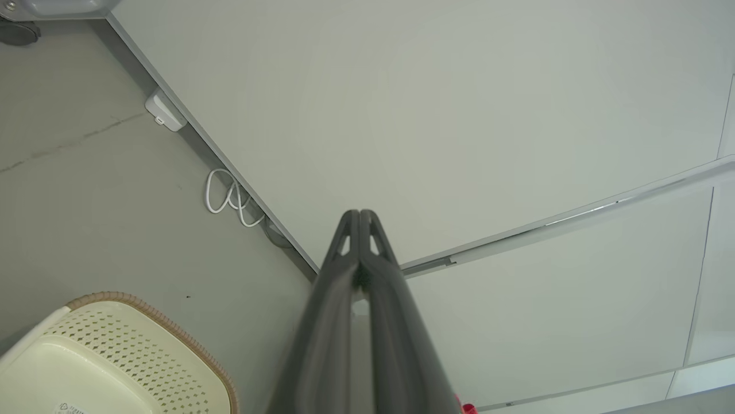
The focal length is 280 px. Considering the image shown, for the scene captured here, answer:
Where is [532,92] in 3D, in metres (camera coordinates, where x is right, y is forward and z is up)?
(0.369, 0.622, 0.237)

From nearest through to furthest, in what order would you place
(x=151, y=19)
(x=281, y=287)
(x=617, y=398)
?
(x=151, y=19) → (x=281, y=287) → (x=617, y=398)

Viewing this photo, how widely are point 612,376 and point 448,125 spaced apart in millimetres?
1537

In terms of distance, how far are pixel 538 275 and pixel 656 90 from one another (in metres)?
0.60

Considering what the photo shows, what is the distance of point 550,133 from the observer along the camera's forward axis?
2.199ft

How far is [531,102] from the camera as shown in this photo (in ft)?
2.08

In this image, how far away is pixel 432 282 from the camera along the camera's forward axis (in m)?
0.96

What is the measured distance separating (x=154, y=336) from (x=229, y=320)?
0.934ft

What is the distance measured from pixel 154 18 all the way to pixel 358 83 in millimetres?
442

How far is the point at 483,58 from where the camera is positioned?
1.925 ft

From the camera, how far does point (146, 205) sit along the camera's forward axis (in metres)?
0.56

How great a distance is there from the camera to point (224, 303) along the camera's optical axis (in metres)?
0.65

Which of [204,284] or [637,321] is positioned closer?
[204,284]

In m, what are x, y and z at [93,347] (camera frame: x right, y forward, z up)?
(-0.393, 0.376, -0.214)

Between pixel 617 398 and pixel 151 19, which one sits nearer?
pixel 151 19

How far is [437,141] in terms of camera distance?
2.263 ft

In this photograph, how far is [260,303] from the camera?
0.75m

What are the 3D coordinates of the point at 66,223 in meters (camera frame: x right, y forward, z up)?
(-0.485, 0.426, -0.042)

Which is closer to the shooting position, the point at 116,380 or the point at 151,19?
the point at 116,380

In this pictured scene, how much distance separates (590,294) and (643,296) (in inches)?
8.08

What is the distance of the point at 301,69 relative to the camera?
0.61 metres

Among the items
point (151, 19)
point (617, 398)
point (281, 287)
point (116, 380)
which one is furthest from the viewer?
point (617, 398)

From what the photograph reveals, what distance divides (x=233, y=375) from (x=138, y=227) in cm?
36.9
